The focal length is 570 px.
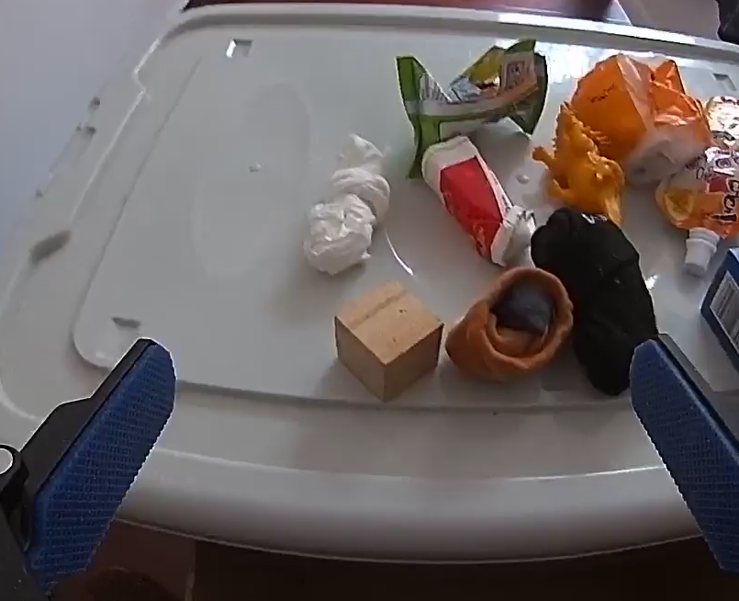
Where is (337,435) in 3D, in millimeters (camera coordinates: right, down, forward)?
(-15, 61, 251)

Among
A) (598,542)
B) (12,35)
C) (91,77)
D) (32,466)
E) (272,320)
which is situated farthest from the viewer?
(91,77)

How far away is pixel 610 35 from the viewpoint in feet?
1.474

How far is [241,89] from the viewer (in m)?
0.401

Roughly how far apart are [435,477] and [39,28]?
719 mm

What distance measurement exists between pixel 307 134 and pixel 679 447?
33.1 centimetres

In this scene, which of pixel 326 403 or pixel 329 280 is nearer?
pixel 326 403

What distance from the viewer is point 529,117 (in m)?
0.368

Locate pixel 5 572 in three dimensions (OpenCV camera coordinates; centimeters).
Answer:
(-4.3, 3.5, 5.2)

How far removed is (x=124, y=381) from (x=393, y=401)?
174 mm

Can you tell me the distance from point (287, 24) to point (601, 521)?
1.492 feet

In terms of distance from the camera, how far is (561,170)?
1.095ft

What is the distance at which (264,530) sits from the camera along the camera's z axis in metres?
0.224

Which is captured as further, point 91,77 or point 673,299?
point 91,77

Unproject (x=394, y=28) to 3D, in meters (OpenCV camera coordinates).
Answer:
(0.020, -0.238, 0.456)

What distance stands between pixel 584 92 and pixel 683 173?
9.8 cm

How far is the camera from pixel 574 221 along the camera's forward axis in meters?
0.254

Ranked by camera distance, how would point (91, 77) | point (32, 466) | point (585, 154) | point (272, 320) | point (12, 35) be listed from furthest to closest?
point (91, 77)
point (12, 35)
point (585, 154)
point (272, 320)
point (32, 466)

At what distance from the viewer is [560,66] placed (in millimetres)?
426

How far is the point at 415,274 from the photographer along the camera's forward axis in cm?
30.4

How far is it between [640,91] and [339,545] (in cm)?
32.2

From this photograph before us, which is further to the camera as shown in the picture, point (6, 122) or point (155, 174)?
point (6, 122)

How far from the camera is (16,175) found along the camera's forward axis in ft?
2.021
